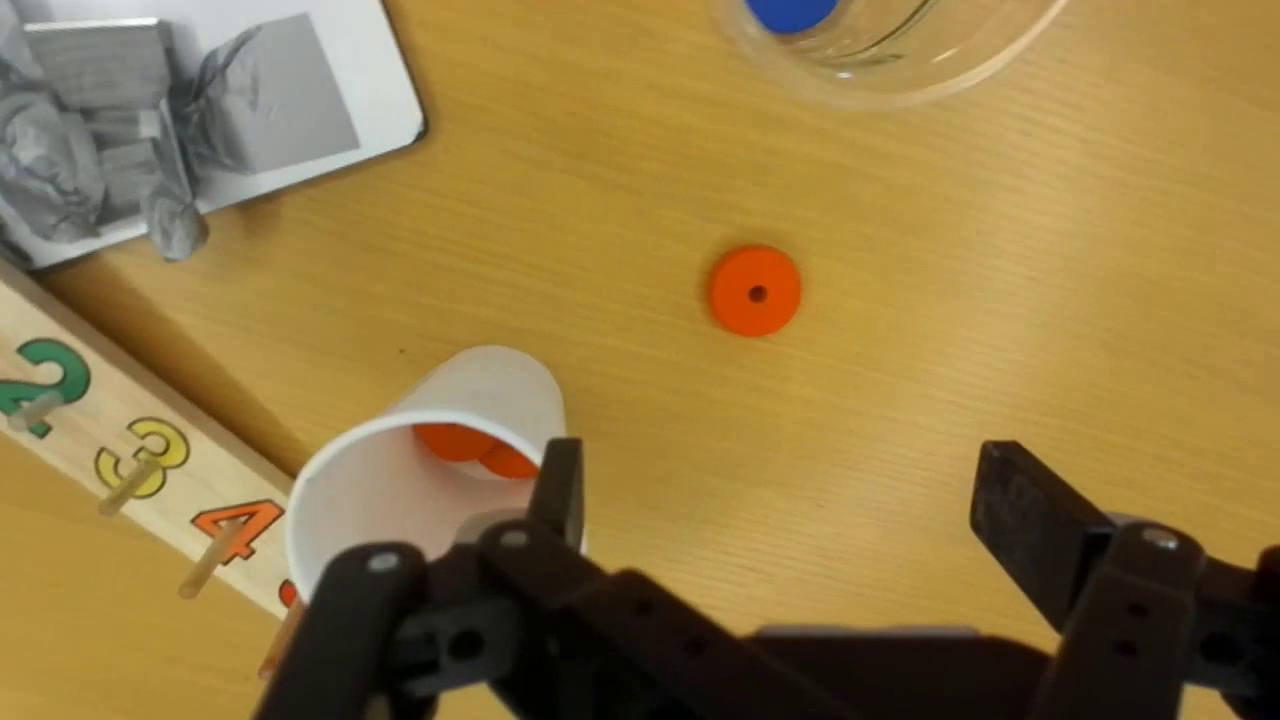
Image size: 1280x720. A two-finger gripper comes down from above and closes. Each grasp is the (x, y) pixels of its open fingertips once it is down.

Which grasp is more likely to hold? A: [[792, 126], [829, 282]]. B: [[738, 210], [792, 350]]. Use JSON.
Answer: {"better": "B", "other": "misses"}

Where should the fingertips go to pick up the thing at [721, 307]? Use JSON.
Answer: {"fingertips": [[661, 288], [844, 290]]}

